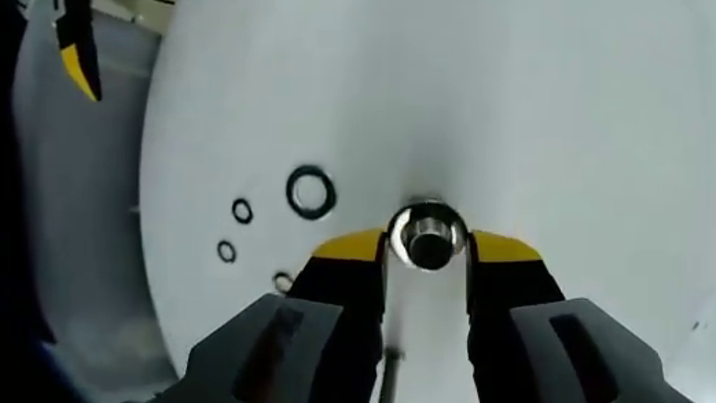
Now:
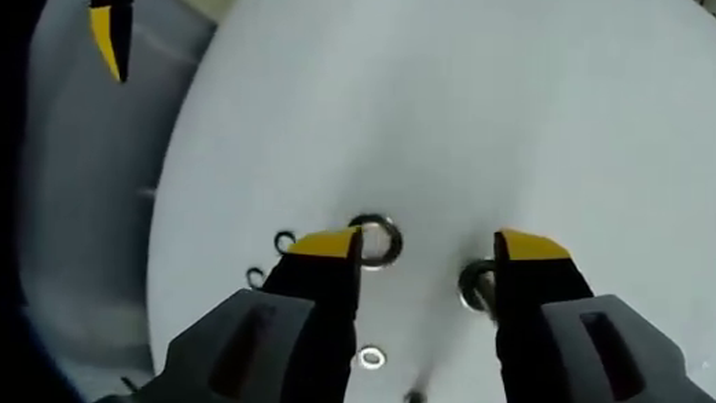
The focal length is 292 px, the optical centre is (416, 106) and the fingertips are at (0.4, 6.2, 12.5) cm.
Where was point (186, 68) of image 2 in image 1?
[142, 81]
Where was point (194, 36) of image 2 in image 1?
[144, 51]
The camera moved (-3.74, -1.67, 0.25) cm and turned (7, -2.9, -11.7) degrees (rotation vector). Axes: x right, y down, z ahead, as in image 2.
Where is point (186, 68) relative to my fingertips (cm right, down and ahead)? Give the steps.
In image 1: (142, 81)
Lens distortion: too large to triangulate
Estimated depth: about 19.8 cm
Right of the camera: about -20.4 cm
Down from the camera: about -3.4 cm
From the fingertips = (right, down, depth) - fingertips = (-20.4, -3.4, 19.8) - (0.4, 6.2, 12.5) = (-20.8, -9.6, 7.3) cm
Would the fingertips close on that exact spot? no
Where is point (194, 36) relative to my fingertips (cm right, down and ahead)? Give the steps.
In image 1: (144, 51)
Lens distortion: too large to triangulate
Estimated depth: about 19.9 cm
Right of the camera: about -19.8 cm
Down from the camera: about -6.2 cm
From the fingertips = (right, down, depth) - fingertips = (-19.8, -6.2, 19.9) - (0.4, 6.2, 12.5) = (-20.2, -12.4, 7.4) cm
Would the fingertips close on that exact spot? no
